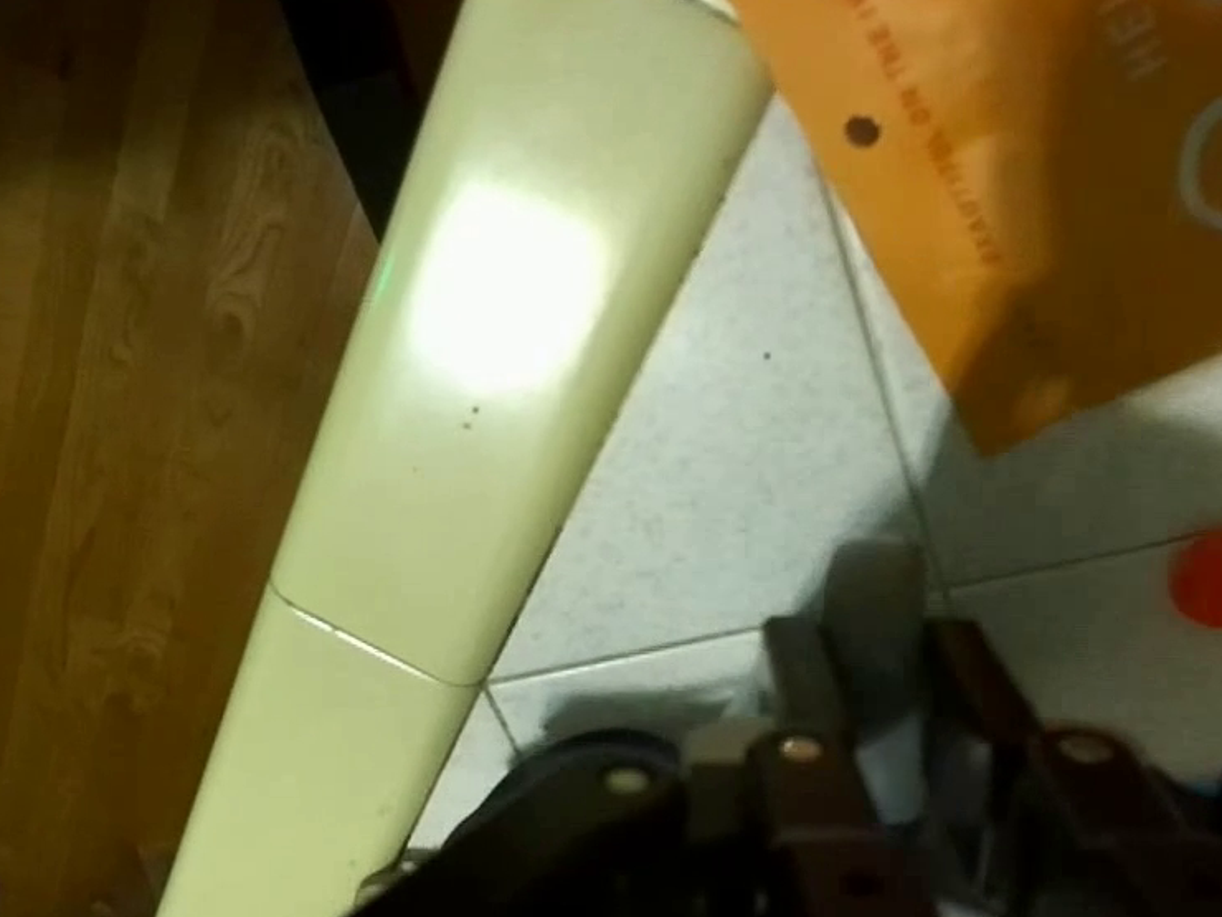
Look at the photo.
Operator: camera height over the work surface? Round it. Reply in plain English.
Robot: The camera is at 0.22 m.
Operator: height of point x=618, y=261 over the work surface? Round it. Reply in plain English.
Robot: It's 0.00 m up.
